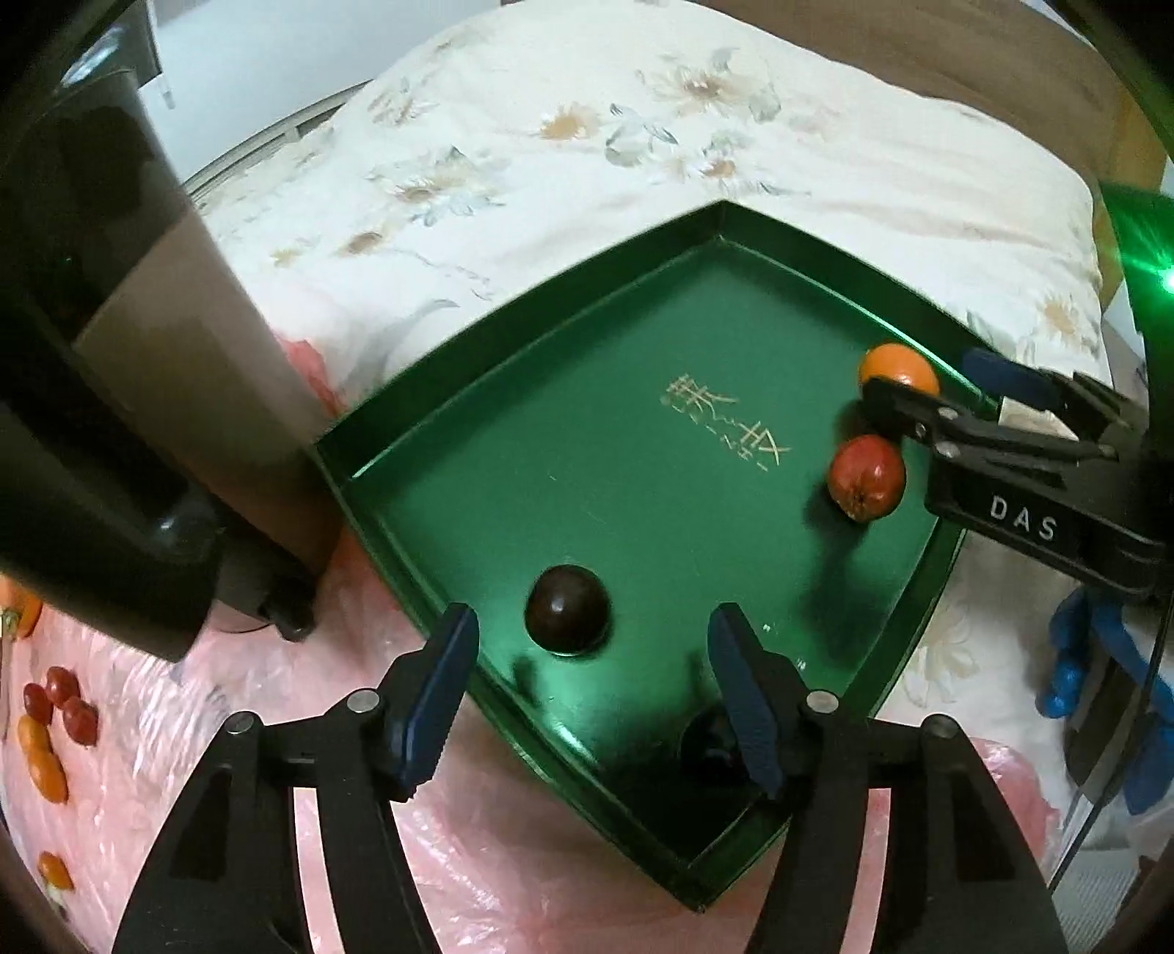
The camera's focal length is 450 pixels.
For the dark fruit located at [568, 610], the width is 0.028 metres.
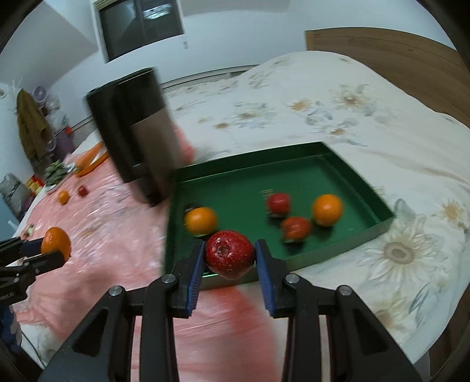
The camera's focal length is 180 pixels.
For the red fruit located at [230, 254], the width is 0.031 metres.
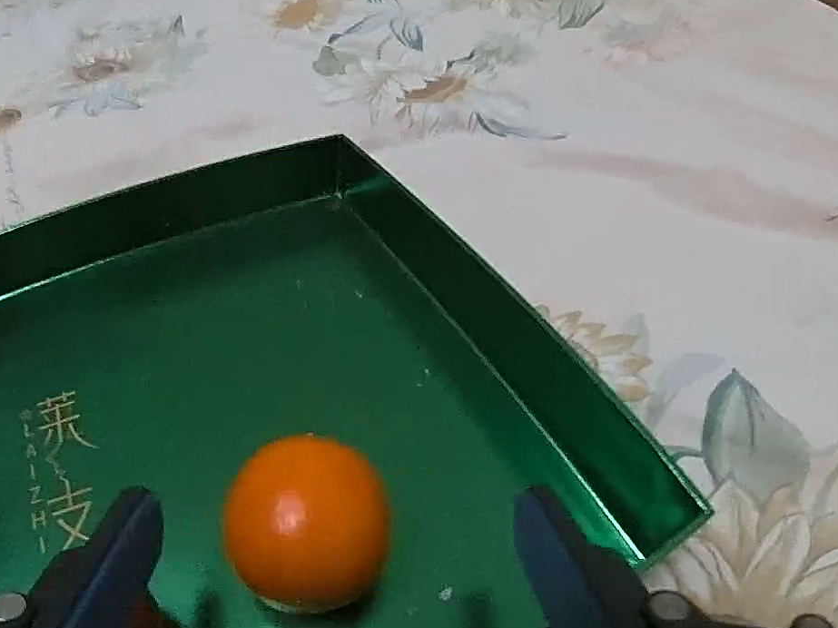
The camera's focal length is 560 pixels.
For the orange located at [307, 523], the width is 0.038 metres.
